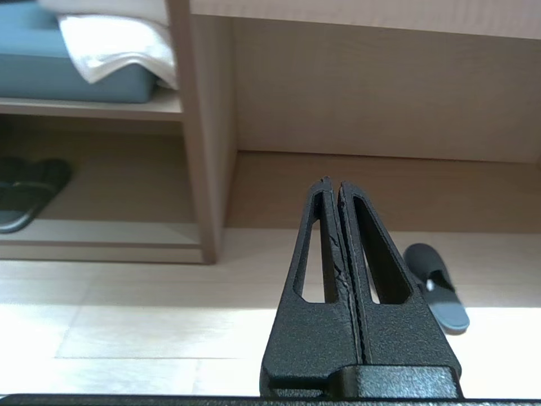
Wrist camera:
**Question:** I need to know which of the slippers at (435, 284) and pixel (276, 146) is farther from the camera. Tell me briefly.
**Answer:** Measured from the camera, the farther of the slippers at (435, 284) and pixel (276, 146) is pixel (276, 146).

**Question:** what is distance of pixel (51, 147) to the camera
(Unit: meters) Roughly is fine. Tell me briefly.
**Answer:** In camera coordinates, pixel (51, 147) has a depth of 1.21 m.

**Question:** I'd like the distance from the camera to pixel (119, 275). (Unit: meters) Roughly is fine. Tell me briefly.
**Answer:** Relative to the camera, pixel (119, 275) sits at a depth of 0.95 m.

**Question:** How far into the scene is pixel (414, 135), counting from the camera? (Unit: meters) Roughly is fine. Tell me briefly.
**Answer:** From the lens, pixel (414, 135) is about 1.28 m away.

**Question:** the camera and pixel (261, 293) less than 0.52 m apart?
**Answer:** No.

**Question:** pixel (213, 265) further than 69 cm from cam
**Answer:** Yes.

